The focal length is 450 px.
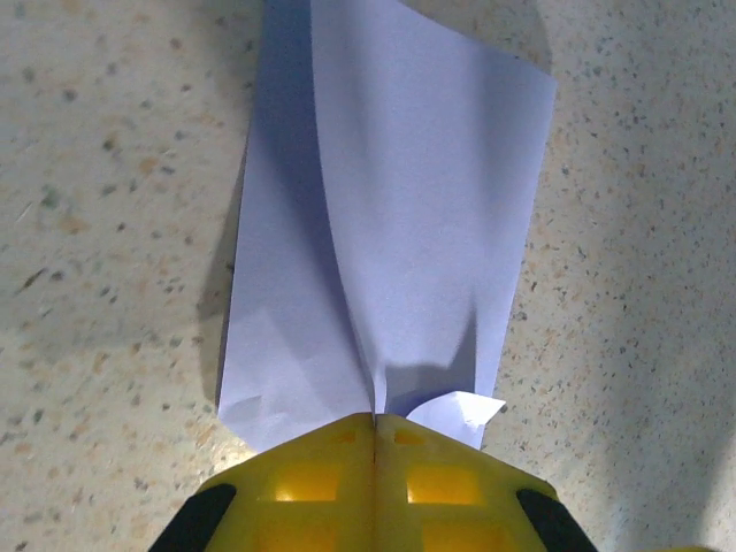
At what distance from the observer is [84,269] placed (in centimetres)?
9.5

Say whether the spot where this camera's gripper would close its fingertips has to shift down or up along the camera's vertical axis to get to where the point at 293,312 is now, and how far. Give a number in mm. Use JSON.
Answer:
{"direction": "up", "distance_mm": 24}

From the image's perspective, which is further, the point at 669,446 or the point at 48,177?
the point at 669,446

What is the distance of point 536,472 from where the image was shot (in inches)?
7.43

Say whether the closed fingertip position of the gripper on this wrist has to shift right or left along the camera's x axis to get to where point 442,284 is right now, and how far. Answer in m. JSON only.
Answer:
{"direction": "right", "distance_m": 0.022}

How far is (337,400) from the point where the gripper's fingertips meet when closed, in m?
0.040

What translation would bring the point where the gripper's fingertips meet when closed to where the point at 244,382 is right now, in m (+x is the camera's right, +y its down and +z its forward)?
(-0.034, -0.006, 0.025)

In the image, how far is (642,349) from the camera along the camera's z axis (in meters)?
0.207

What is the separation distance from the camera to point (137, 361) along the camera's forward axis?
0.105m

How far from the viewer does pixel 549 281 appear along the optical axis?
6.52 inches

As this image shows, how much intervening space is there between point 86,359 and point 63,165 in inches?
1.67

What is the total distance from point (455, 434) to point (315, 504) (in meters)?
0.106

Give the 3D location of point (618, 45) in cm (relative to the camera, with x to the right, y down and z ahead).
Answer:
(8.8, -8.1, 15.6)

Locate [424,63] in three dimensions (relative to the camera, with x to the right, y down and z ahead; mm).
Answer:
(16, -58, 122)

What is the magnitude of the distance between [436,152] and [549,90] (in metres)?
0.049

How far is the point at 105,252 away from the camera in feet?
0.317

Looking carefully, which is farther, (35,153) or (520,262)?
(520,262)

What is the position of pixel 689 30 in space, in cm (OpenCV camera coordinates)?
(12.5, -9.5, 17.2)

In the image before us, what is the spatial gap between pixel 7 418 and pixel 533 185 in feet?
0.513

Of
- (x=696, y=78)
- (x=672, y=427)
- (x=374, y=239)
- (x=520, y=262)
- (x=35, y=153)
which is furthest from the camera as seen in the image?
(x=672, y=427)

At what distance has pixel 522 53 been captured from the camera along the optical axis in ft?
0.450

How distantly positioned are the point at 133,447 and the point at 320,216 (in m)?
0.073

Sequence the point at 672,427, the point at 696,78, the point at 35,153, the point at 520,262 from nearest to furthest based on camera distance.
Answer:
the point at 35,153, the point at 520,262, the point at 696,78, the point at 672,427

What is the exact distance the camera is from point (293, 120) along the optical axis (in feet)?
0.358

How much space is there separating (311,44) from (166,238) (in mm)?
57

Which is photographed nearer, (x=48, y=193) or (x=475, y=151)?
(x=48, y=193)

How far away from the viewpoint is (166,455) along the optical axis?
113mm
